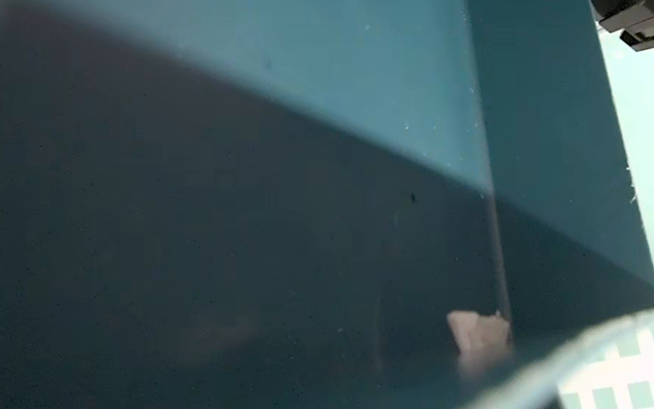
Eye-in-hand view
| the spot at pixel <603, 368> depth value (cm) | 63.8 |
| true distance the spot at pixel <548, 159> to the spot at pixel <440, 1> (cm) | 6.9 |
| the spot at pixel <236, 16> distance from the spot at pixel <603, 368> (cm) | 71.9 |
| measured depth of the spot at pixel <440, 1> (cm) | 17.1 |
